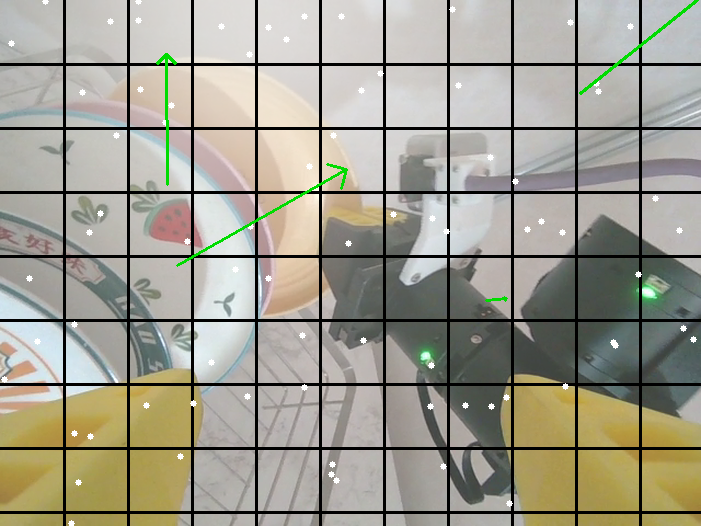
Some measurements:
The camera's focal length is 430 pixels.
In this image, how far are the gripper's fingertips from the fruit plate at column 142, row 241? 8.5in
